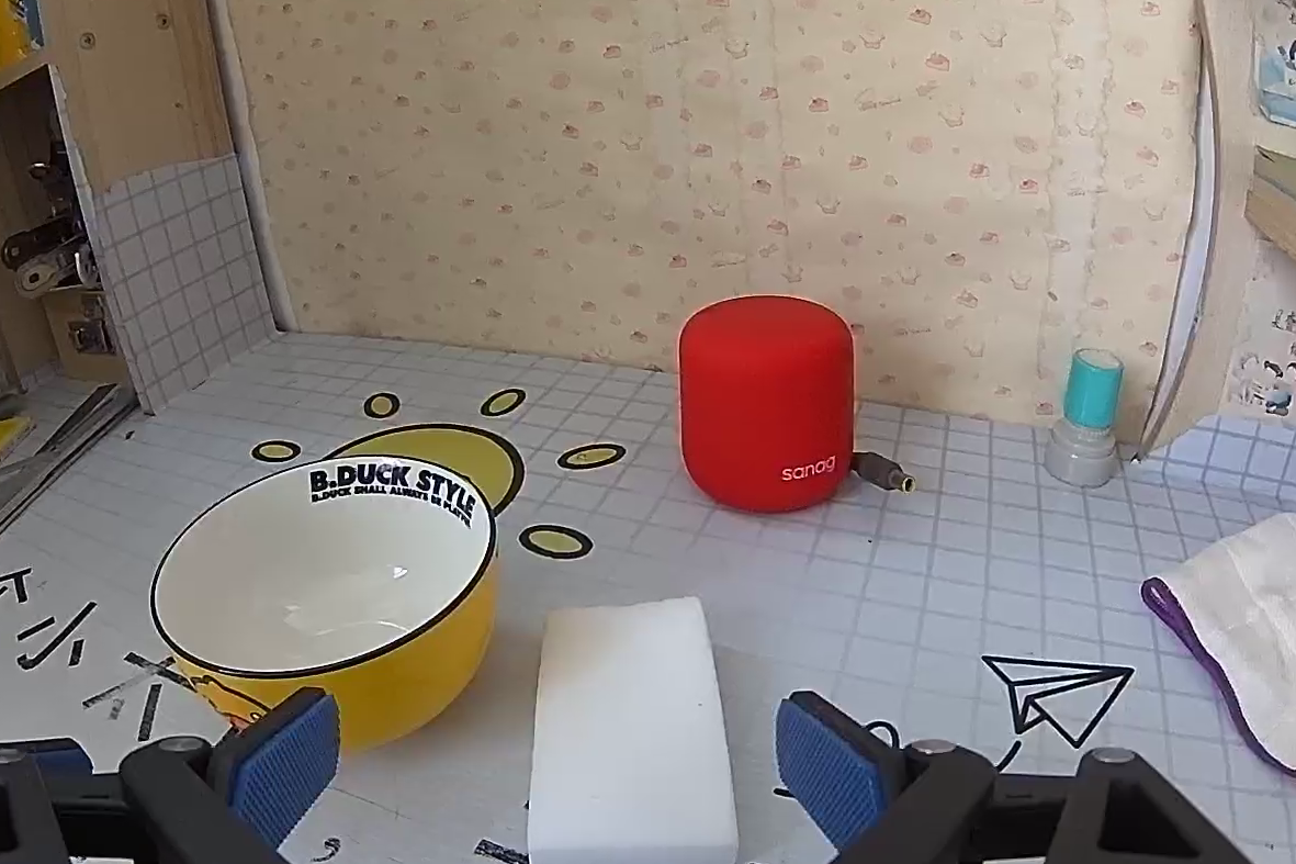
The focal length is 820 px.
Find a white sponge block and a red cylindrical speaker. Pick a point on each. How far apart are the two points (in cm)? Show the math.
White sponge block: at (630, 769), depth ≈ 23.3 cm
Red cylindrical speaker: at (765, 367), depth ≈ 31.9 cm
Difference in the image plane ≈ 14.6 cm
Depth difference = 31.9 − 23.3 = 8.6 cm
Straight-line distance = √(difference in the image plane² + depth difference²) = √(14.6² + 8.6²) = 16.9 cm
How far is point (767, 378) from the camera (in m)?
0.32
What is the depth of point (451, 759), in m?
0.26
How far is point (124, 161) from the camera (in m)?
0.45
